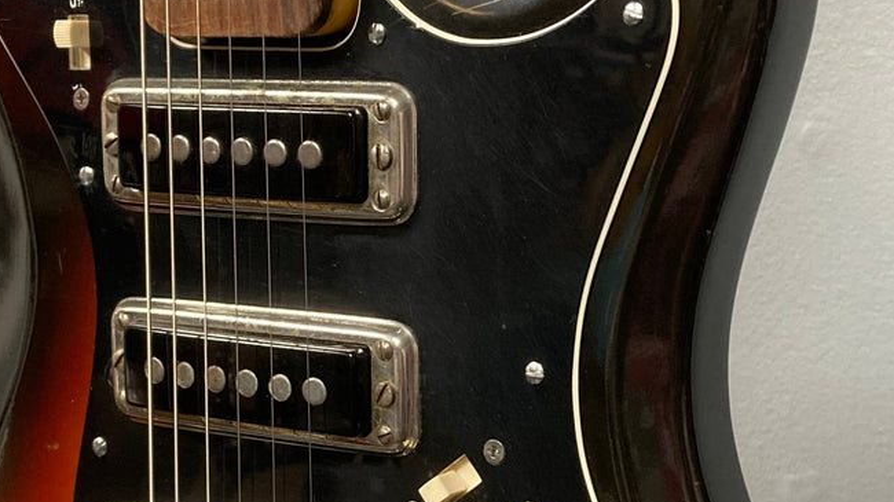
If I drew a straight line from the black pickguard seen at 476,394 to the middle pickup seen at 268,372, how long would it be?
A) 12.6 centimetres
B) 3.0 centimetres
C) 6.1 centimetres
C) 6.1 centimetres
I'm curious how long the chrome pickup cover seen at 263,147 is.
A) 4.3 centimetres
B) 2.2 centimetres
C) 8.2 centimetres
C) 8.2 centimetres
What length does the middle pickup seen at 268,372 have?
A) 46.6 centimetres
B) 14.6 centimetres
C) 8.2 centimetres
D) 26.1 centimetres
C) 8.2 centimetres
